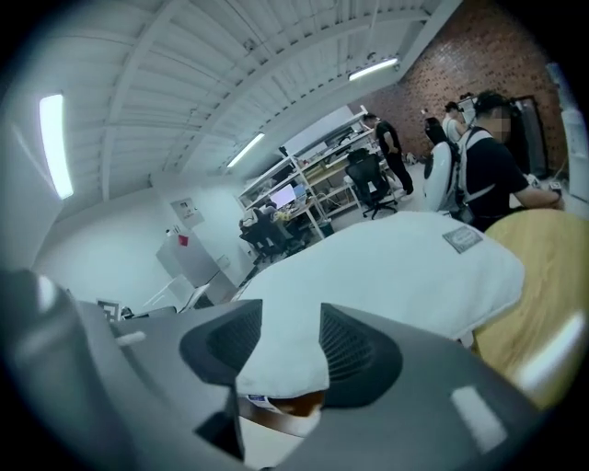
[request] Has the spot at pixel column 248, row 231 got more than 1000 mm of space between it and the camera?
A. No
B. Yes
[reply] B.
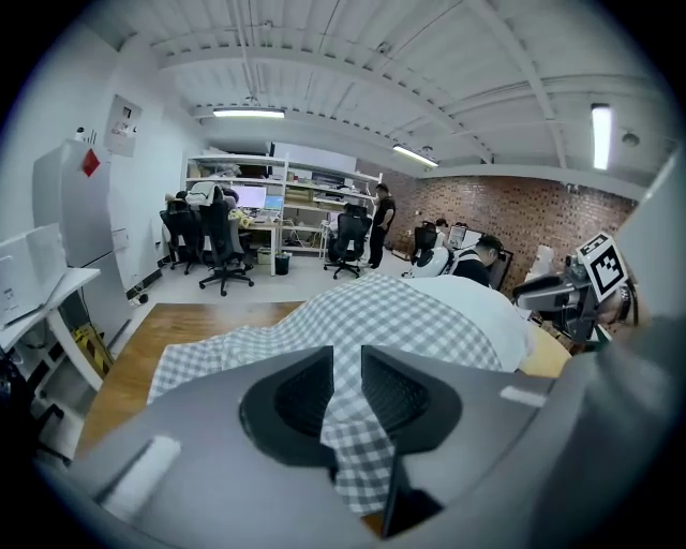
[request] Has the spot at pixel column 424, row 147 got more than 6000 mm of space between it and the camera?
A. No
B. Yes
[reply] A.
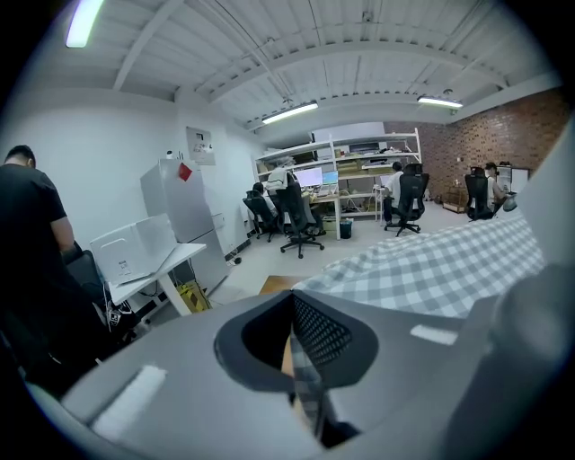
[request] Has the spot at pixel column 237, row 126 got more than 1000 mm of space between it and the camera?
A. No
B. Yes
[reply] B.
